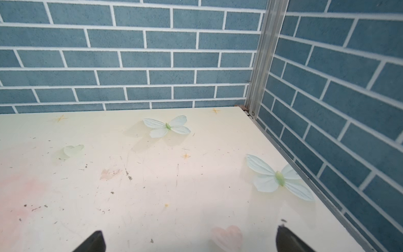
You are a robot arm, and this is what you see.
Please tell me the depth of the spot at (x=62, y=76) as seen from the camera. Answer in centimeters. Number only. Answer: 39.4
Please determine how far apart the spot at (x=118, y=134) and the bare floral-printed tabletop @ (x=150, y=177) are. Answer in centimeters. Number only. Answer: 13.5
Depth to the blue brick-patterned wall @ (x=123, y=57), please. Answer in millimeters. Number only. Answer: 402
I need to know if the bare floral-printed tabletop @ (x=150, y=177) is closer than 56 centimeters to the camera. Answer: Yes
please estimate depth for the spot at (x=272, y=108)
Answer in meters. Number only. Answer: 0.464
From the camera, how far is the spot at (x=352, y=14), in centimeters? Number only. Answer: 28.2
